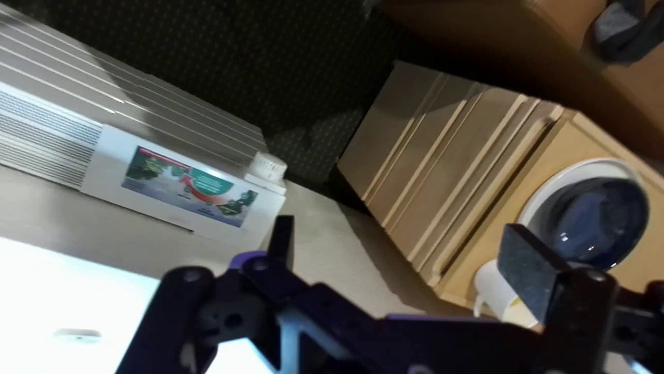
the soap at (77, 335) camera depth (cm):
49.2
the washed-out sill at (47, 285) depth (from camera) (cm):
45.9
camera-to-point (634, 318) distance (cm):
11.2
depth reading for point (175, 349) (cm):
8.0
